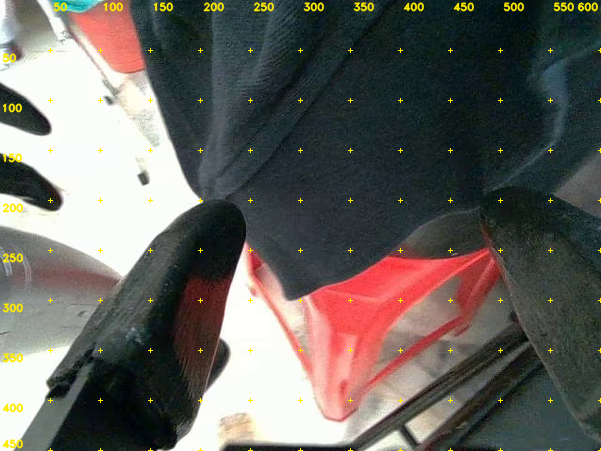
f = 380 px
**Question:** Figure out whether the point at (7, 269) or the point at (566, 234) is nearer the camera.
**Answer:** the point at (566, 234)

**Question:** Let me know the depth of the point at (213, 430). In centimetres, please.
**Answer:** 67.4 centimetres

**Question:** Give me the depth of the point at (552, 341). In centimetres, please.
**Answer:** 7.7 centimetres

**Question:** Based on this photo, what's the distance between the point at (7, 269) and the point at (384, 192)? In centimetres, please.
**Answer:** 27.6 centimetres

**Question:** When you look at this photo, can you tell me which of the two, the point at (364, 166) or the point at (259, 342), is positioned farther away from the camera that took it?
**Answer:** the point at (259, 342)

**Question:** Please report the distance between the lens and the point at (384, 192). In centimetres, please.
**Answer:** 11.6 centimetres

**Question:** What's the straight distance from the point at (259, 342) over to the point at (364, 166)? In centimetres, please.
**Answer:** 69.1 centimetres

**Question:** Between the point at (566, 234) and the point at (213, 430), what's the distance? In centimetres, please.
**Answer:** 73.2 centimetres

